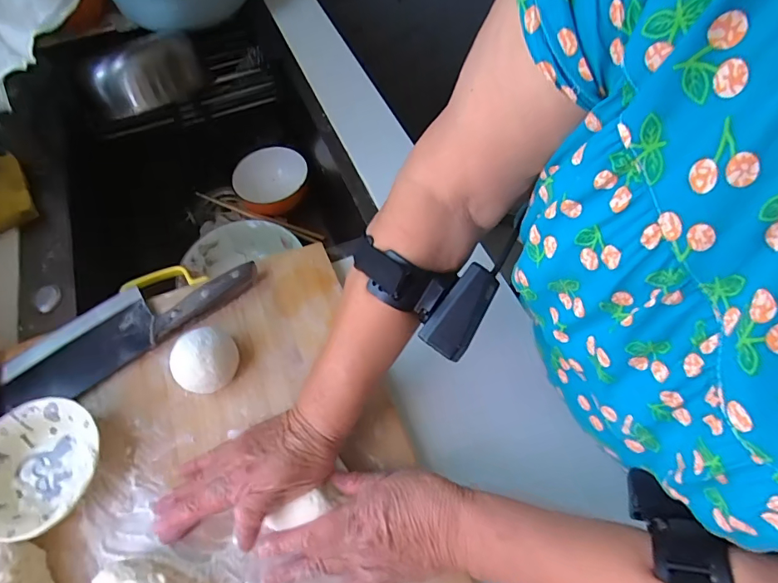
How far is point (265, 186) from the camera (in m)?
0.81
